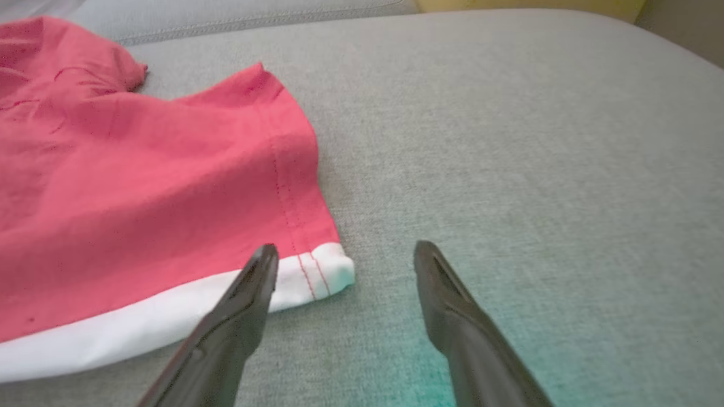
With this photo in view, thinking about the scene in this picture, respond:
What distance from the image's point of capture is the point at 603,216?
5.94 inches

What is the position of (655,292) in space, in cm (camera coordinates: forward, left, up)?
(12.7, -11.0, -3.3)

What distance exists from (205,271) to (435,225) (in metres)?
0.09

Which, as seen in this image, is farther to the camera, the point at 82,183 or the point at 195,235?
the point at 82,183

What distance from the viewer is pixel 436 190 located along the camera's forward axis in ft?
0.52

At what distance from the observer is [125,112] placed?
163 millimetres

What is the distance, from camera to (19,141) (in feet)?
0.51

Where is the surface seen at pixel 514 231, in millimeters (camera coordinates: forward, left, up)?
(143, -63, -12)

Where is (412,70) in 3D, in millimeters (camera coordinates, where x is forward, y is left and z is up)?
(238, -34, 90)

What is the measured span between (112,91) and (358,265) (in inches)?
6.72

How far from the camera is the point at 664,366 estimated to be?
10.9 cm

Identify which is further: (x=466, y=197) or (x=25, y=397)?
(x=466, y=197)

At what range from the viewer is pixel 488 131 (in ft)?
0.62

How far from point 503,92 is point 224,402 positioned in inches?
8.77

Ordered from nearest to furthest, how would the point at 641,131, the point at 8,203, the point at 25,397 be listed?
the point at 25,397 < the point at 8,203 < the point at 641,131

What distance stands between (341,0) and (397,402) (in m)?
0.53

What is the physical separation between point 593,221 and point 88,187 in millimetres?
223

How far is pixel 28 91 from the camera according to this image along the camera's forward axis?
19.0 cm

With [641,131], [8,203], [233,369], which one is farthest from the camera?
[641,131]

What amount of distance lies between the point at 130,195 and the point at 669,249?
0.712 feet

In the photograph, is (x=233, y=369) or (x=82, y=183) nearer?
(x=233, y=369)

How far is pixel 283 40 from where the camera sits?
28.3 cm

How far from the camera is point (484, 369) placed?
0.216 feet
